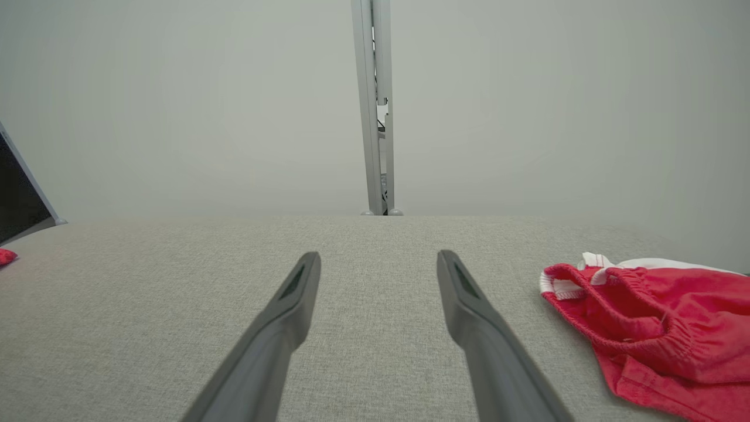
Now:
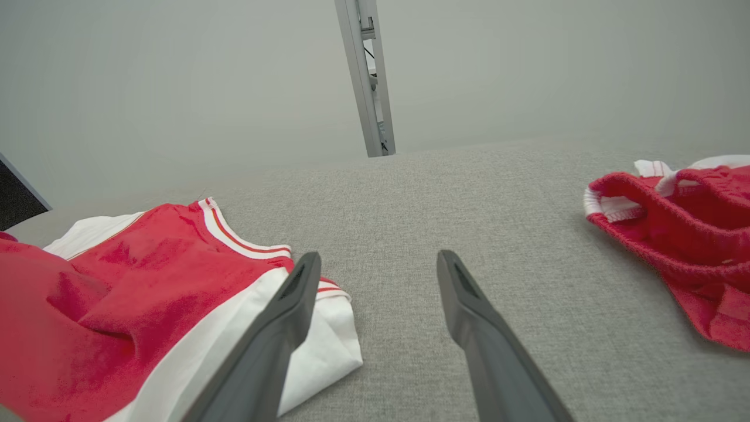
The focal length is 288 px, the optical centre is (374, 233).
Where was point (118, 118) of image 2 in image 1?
[146, 146]
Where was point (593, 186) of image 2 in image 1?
[546, 271]
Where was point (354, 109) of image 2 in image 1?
[362, 167]
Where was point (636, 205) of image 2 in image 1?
[579, 288]
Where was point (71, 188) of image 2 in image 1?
[83, 201]
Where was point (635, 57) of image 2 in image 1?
[603, 153]
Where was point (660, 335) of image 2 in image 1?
[585, 389]
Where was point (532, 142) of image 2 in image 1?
[509, 221]
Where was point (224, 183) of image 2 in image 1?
[246, 223]
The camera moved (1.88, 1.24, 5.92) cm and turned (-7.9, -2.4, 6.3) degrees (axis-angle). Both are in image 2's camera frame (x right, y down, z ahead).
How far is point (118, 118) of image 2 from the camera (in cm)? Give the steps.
Same point in image 1: (146, 146)
Lens distortion: too large to triangulate
Depth by eye ≈ 63.5 cm
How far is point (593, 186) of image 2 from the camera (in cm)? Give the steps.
Same point in image 1: (546, 271)
Lens distortion: small
With the camera's turn undone = (546, 271) rotated by (7.9, 2.4, -6.3) degrees = (563, 211)
Disparity in x = 563 − 593 = -30 px
Pixels from centre = 563 − 374 = 189 px
Depth = (focal length × move right − pixels from centre × move ahead) ÷ disparity = (288 × 1.88 − 189 × 5.92) ÷ (-30) = (541.44 − 1118.88) ÷ (-30) = -577.44 ÷ (-30) = 19.2 cm
